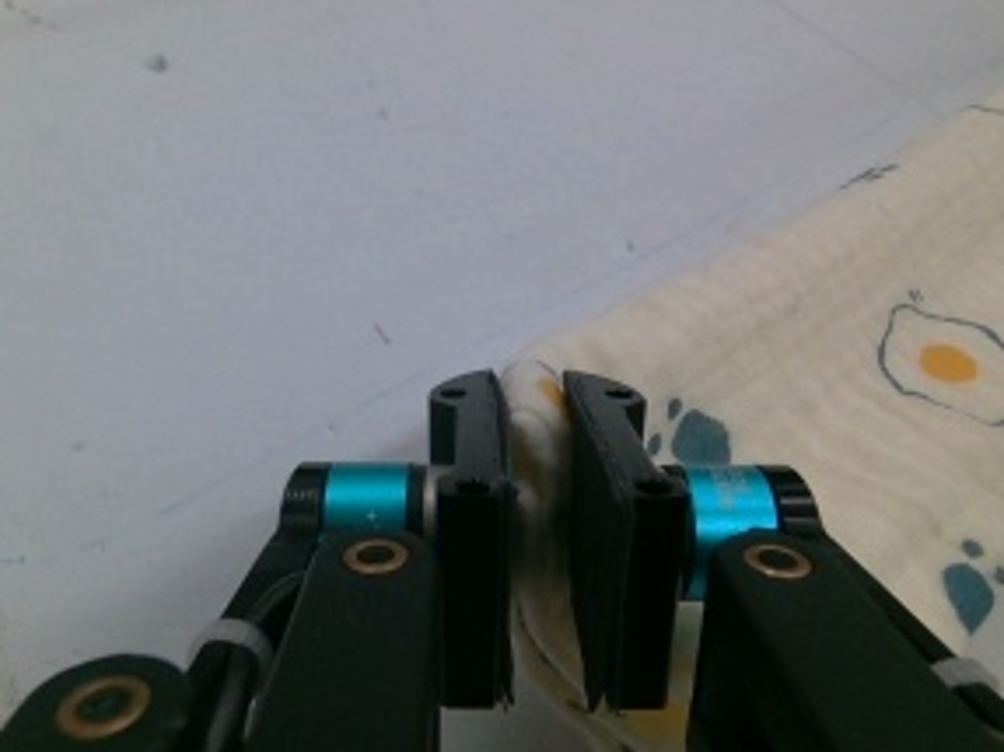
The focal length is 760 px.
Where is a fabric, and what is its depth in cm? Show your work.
Location: (914, 351)
Edges: (784, 227), (996, 594)
Span in pixels = √((996 - 784)² + (594 - 227)²) = 424 px
Actual span ≈ 8.5 cm
Distance from the camera = focal length · actual span / span in pixels = 760 · 8.5 / 424 = 15.2 cm
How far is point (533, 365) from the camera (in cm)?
12.2
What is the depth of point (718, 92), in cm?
22.5
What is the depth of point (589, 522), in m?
0.088
